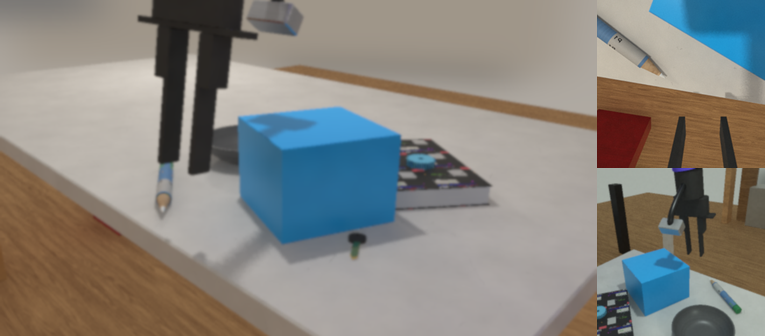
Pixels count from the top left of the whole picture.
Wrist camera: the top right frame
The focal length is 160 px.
What's the image-vertical offset of the marker near 606,34 from the gripper's line in the wrist camera, in centimetres? Just the number. Count up as positive.

8.0

How far ahead, along the approach direction, is the marker near 606,34 from the gripper fingers, in centimetres? Just the number.

5.1

Please say if the marker near 606,34 is on the left or right of the tool.

left

